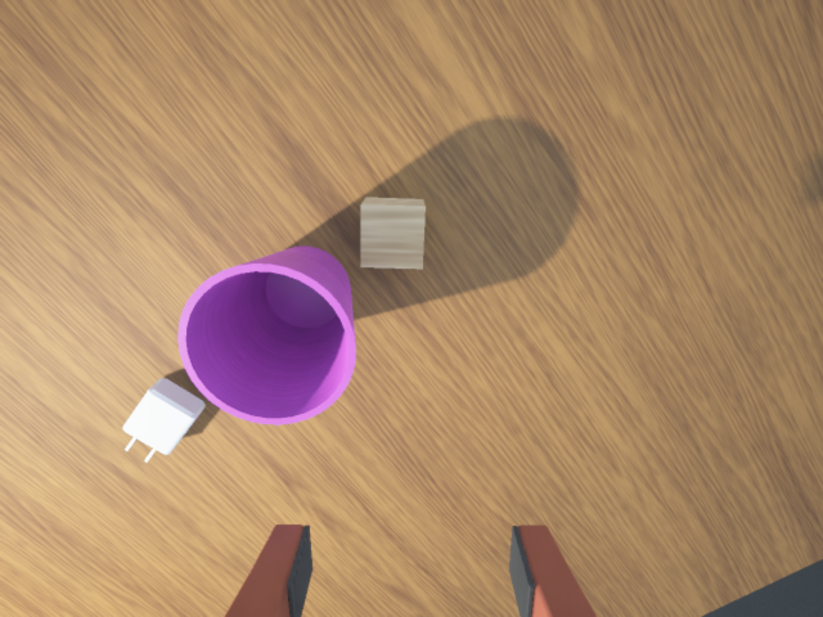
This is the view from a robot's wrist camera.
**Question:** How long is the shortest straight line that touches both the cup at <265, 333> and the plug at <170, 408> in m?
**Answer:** About 0.07 m

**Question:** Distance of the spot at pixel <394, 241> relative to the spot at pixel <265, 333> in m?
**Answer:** About 0.08 m

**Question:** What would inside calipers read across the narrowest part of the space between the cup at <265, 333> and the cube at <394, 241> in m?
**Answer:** About 0.01 m

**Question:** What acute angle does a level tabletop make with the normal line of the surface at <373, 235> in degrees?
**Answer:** About 90°

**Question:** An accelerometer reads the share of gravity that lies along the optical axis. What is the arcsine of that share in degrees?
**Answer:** About 70°

